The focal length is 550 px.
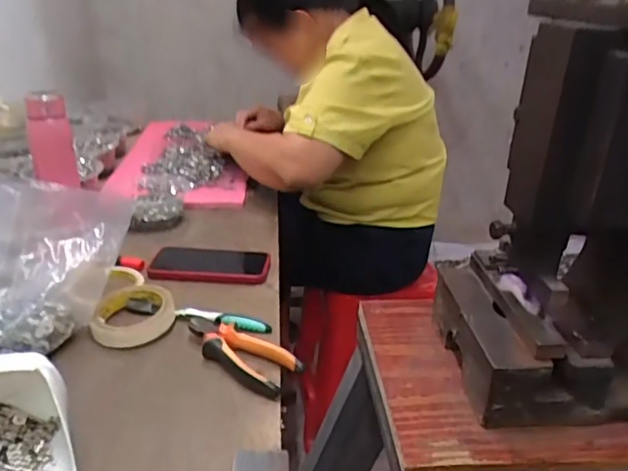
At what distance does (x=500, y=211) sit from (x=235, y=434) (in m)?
2.294

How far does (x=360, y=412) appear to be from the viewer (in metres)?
0.841

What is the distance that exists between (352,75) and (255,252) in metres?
0.433

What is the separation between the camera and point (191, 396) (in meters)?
0.566

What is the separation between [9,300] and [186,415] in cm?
23.5

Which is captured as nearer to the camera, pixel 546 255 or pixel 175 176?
pixel 546 255

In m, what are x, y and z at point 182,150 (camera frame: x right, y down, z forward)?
(-0.299, -0.193, 1.258)

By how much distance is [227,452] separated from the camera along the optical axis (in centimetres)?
50.3

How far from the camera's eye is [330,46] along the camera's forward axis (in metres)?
1.141

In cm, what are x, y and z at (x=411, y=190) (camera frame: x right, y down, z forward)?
(20.3, -9.2, 114.7)

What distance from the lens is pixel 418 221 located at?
1.189 metres

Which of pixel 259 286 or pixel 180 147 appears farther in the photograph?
pixel 180 147

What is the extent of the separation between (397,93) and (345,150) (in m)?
0.194

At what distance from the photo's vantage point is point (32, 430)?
0.495m

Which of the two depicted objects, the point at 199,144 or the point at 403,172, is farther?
the point at 199,144

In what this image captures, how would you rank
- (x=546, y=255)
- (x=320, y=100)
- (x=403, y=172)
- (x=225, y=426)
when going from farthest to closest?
(x=403, y=172) > (x=320, y=100) > (x=546, y=255) > (x=225, y=426)

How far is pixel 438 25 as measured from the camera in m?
1.662

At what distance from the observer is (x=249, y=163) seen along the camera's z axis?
1056mm

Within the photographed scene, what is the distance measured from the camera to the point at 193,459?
19.52 inches

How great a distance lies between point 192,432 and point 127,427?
60mm

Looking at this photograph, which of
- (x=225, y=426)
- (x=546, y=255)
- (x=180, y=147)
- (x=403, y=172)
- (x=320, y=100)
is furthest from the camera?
(x=180, y=147)

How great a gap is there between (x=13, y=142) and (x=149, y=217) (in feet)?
1.361

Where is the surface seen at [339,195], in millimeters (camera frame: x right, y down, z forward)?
(52, -83, 1149)
